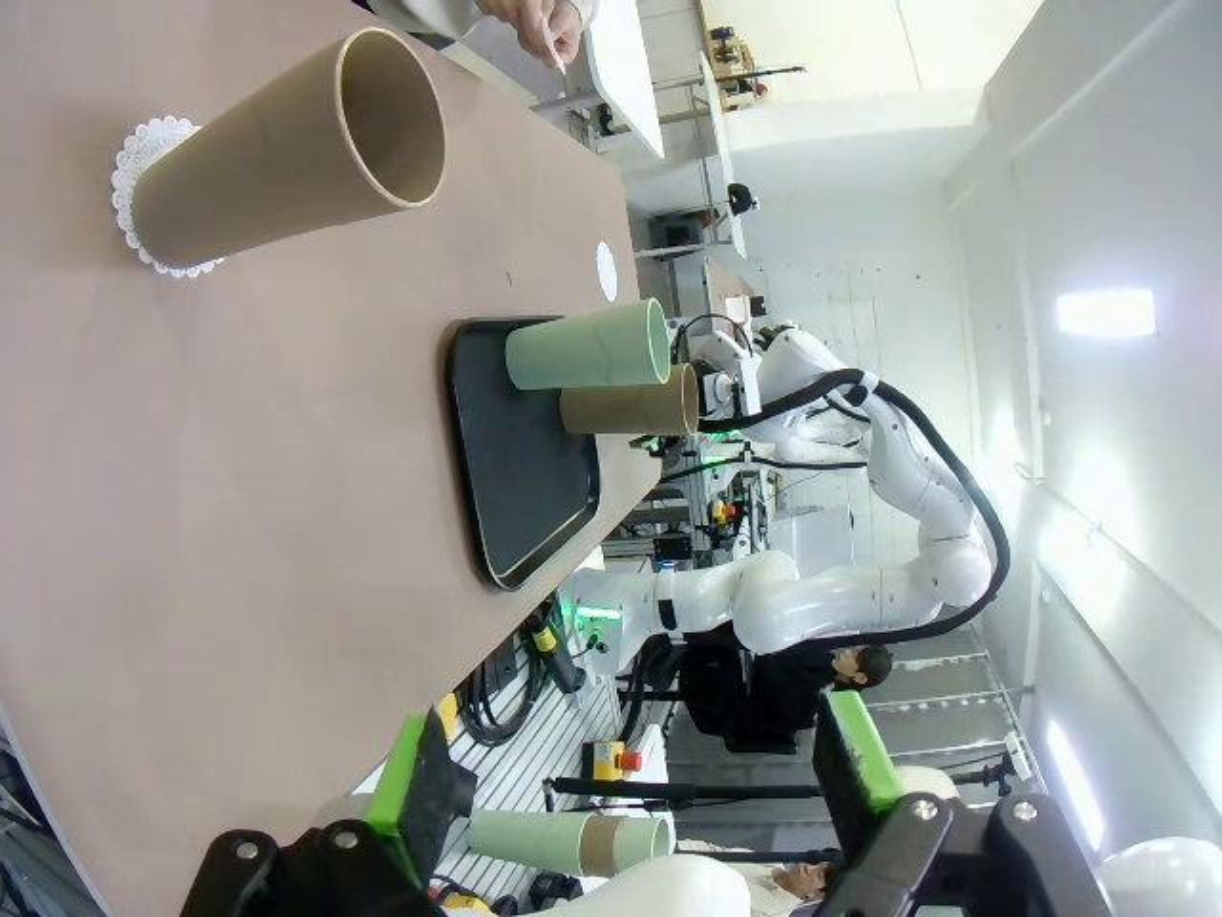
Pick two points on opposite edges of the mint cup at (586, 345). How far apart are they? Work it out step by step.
True span: about 7.0 cm
Endpoints: (583, 315), (591, 386)
Span in the image = sqrt((591 - 583)^2 + (386 - 315)^2) = 71 px
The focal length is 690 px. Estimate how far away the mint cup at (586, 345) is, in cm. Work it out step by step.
Depth = focal length * true span / span in the image = 690 * 7.0 / 71 = 68.0 cm
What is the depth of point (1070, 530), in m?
3.30
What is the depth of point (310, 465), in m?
0.42
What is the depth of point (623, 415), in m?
0.81
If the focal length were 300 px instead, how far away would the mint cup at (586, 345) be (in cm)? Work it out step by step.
Depth = focal length * true span / span in the image = 300 * 7.0 / 71 = 29.6 cm
